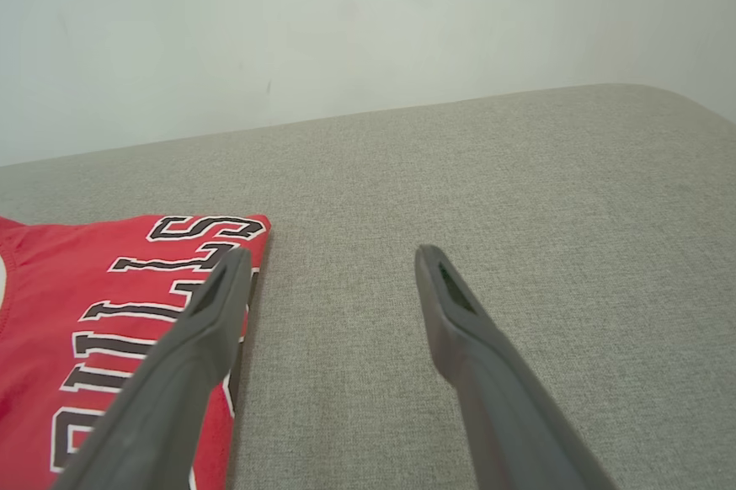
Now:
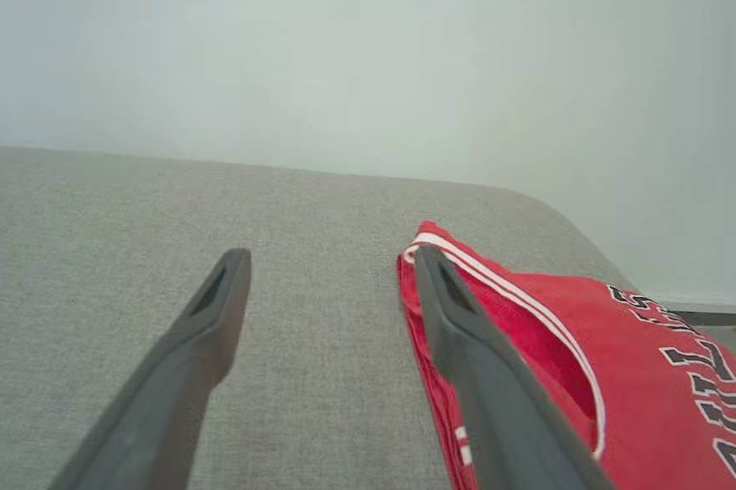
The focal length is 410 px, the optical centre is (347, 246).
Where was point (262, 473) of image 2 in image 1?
hidden
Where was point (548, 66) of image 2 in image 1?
out of view
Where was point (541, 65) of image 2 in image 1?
out of view
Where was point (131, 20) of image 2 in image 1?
[228, 11]
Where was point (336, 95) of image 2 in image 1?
[421, 33]
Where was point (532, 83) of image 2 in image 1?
out of view
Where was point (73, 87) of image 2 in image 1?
[190, 85]
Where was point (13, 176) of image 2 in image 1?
[176, 157]
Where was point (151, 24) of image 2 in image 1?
[245, 10]
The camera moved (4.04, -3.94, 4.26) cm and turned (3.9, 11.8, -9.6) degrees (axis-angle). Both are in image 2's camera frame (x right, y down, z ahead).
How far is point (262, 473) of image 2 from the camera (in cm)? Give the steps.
In image 1: hidden, so can't triangulate
Depth by eye ≈ 17.2 cm
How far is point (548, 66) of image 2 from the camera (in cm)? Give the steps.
In image 1: out of view, so can't triangulate
Depth by eye ≈ 52.3 cm
